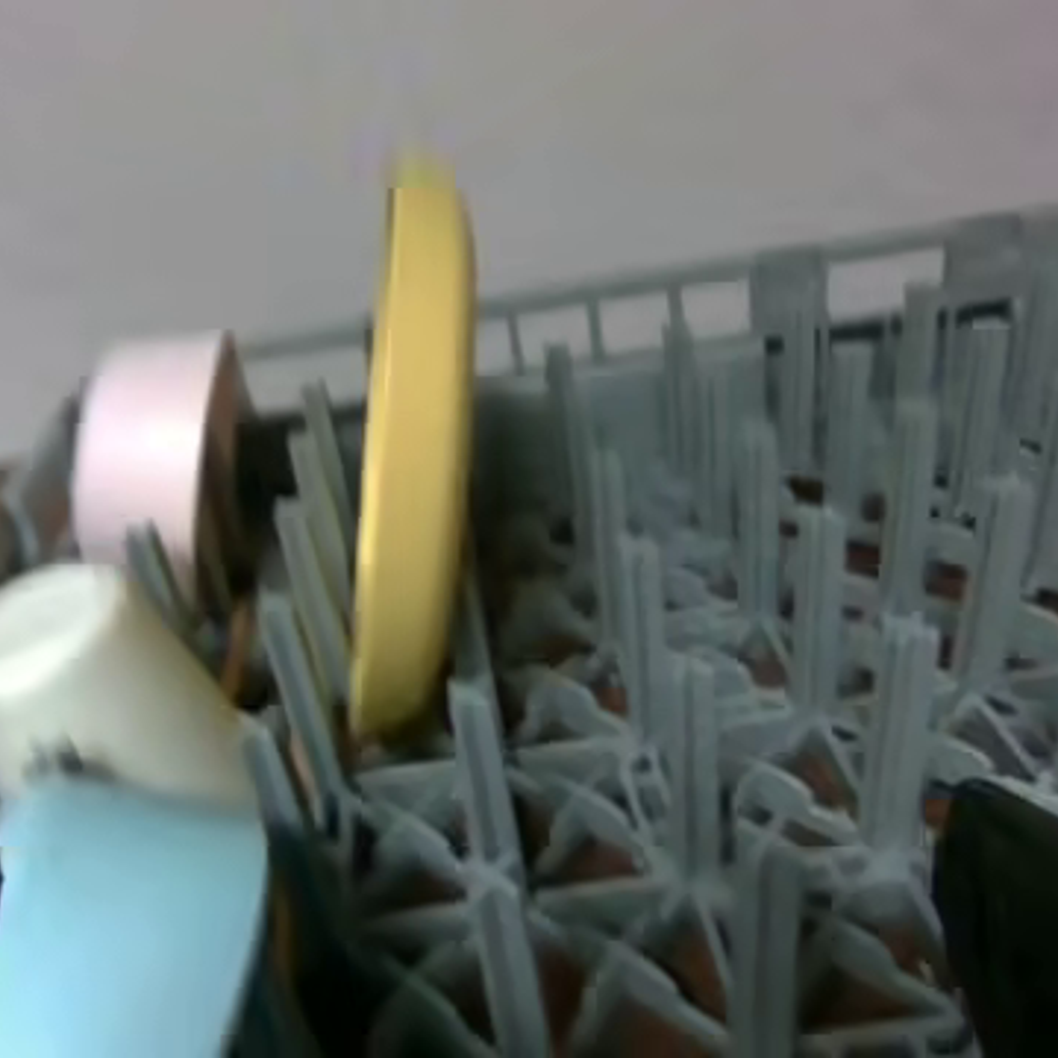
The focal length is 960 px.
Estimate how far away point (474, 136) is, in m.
0.55
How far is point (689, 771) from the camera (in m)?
0.24
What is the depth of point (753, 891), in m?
0.19
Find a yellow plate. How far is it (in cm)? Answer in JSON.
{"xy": [412, 515], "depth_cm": 22.8}
